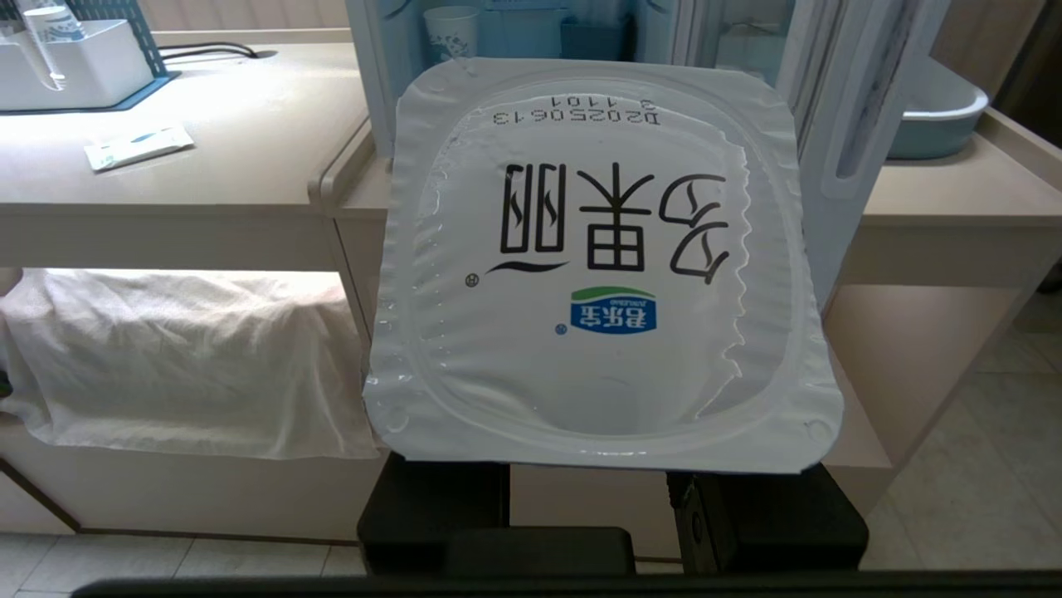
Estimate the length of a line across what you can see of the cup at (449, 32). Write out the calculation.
True size ≈ 6.4 cm
Opposite edges: (428, 37), (476, 28)
Size in the image = √((476 - 428)² + (37 - 28)²) = 49 px
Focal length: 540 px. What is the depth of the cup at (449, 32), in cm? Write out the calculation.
Depth = focal length · true size / size in the image = 540 · 6.4 / 49 = 70.5 cm
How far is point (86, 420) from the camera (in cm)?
100.2
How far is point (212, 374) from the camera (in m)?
0.96
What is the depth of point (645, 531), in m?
1.07
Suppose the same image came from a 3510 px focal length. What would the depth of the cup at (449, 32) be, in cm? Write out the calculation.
Depth = focal length · true size / size in the image = 3510 · 6.4 / 49 = 458.4 cm
